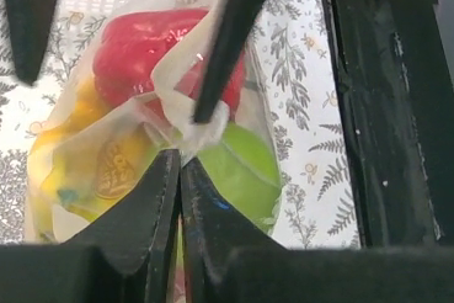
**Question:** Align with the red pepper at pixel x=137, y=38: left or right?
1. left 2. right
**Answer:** 1

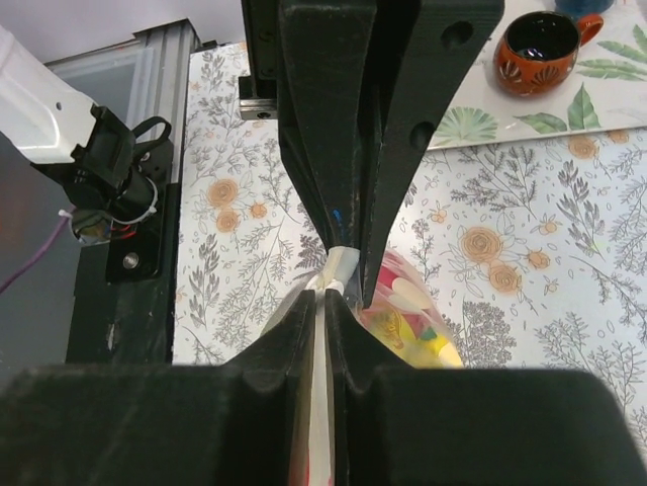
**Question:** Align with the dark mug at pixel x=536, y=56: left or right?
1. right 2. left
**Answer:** 1

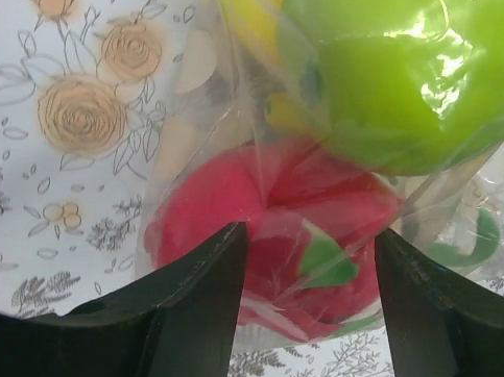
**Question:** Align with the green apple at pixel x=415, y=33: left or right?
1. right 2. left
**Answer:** 1

